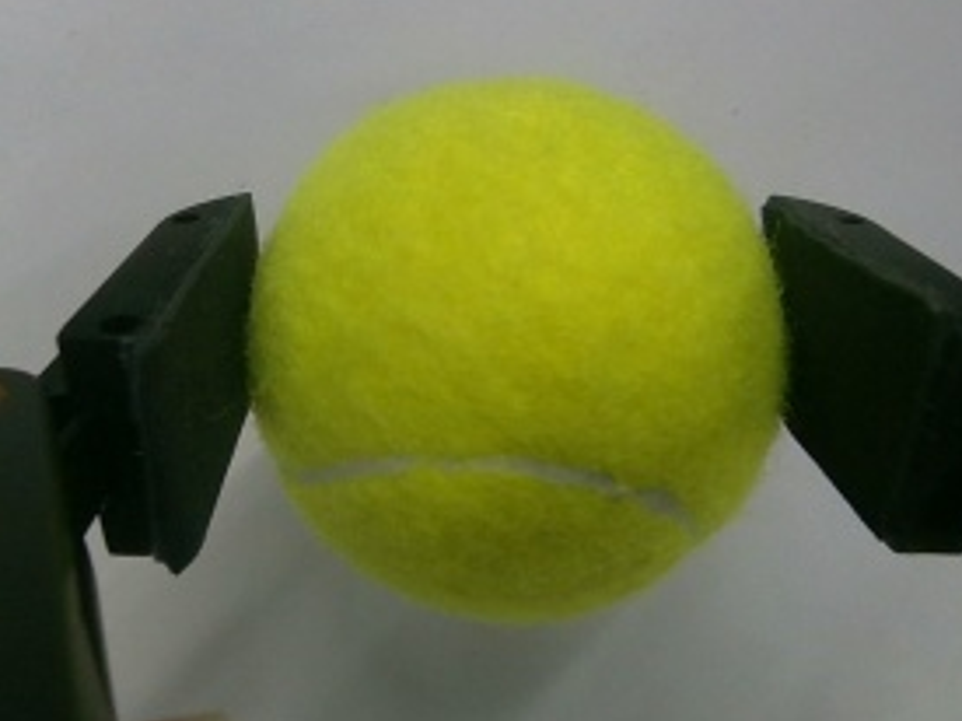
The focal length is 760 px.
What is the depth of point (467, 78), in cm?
17.9
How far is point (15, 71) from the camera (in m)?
0.168
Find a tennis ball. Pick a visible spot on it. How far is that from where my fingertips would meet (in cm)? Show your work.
Where the fingertips would meet: at (491, 282), depth ≈ 10.8 cm
Tennis ball: at (515, 348), depth ≈ 7.0 cm
Forward = object depth - fingertip depth = 7.0 - 10.8 = -3.8 cm
Right of the fingertips ≈ 0.1 cm
Down from the fingertips ≈ 0.8 cm
Straight-line distance = √(forward² + right² + down²) = √((-3.8)² + 0.1² + 0.8²) = 3.9 cm
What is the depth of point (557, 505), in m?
0.073
